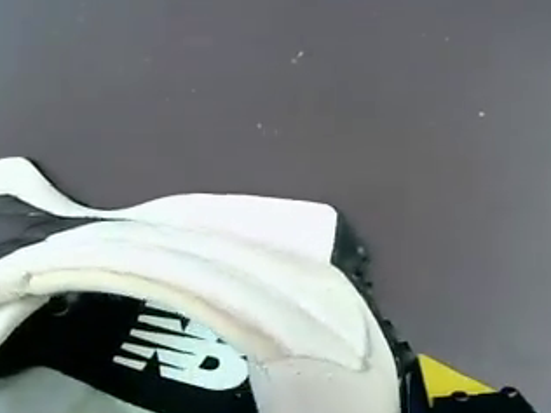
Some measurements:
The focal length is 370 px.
nearer item, the spot at pixel column 469, row 387 vs the dark insole at column 152, row 347 = the spot at pixel column 469, row 387
the spot at pixel column 333, row 0 observed depth = 14 cm
the spot at pixel column 403, row 209 depth from viewpoint = 15 cm
the spot at pixel column 100, row 129 to the spot at pixel column 403, row 209 straight line = 14 cm
